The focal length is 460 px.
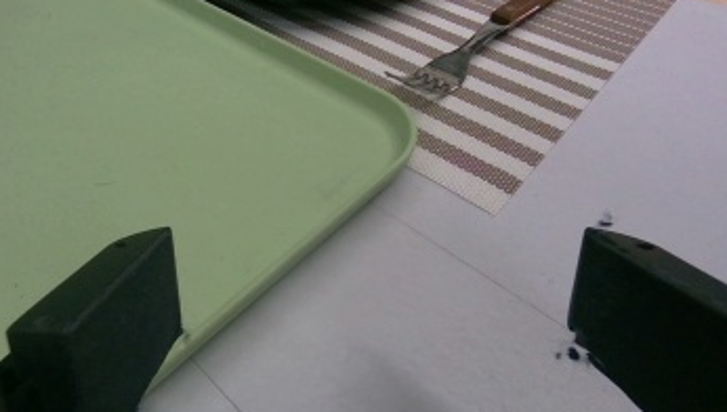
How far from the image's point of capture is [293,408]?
5.34 inches

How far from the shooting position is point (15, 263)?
16.0cm

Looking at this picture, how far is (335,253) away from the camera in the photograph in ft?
0.571

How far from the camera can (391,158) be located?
0.681 ft

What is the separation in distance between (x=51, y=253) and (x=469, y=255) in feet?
0.524

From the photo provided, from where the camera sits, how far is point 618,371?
3.41 inches

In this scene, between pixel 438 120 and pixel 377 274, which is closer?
pixel 377 274

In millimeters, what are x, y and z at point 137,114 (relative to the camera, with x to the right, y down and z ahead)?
(-111, -45, 218)

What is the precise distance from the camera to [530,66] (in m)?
0.267

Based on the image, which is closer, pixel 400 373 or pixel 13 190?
pixel 400 373

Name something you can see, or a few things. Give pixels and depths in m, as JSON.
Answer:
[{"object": "fork", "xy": [486, 34], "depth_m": 0.277}, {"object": "green tray", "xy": [95, 129], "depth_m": 0.210}]

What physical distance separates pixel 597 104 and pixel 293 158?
0.533ft

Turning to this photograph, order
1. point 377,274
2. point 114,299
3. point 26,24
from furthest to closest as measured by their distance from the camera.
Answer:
point 26,24 > point 377,274 > point 114,299

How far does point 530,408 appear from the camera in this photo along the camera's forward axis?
0.142 m

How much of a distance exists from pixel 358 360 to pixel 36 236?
13.3 centimetres

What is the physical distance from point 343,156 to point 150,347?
0.140m

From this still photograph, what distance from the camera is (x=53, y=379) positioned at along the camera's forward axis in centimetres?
5.8

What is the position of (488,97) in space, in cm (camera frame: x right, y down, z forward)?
(6.4, -5.6, 24.4)
